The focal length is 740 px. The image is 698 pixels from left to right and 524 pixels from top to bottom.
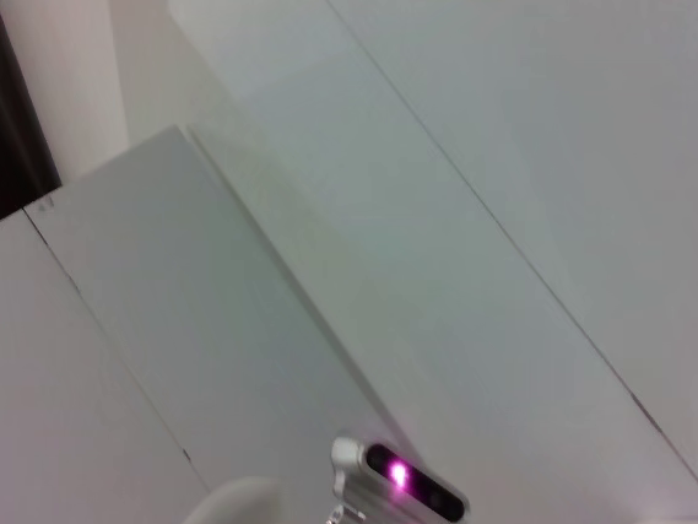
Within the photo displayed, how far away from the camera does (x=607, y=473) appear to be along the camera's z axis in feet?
2.83

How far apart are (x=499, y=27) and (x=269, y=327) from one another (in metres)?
1.01

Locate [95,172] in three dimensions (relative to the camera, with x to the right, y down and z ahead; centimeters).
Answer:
(-52.6, -18.6, 155.5)

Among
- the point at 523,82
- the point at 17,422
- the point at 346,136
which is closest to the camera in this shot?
the point at 523,82

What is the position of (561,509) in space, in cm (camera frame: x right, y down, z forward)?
(28.9, 33.8, 101.6)

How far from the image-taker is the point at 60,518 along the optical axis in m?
1.41

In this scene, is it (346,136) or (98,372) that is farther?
(98,372)

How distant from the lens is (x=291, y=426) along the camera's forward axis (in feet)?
4.87

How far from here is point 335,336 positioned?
151.6 centimetres

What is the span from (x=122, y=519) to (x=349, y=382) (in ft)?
1.64

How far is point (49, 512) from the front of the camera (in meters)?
1.41

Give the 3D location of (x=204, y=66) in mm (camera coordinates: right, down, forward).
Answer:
(-244, -330, 1265)

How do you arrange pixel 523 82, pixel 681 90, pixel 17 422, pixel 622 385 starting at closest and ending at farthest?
pixel 681 90, pixel 523 82, pixel 622 385, pixel 17 422

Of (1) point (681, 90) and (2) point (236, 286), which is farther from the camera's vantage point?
(2) point (236, 286)

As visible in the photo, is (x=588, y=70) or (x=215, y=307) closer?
(x=588, y=70)

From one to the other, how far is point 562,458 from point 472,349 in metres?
0.17

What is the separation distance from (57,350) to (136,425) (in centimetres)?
21.5

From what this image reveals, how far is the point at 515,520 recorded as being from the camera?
46.46 inches

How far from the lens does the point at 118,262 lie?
59.83 inches

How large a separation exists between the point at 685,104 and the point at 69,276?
1274 mm

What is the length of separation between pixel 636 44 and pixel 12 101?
319.9 centimetres

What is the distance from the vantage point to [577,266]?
0.70 m

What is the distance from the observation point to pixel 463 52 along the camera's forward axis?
665 millimetres
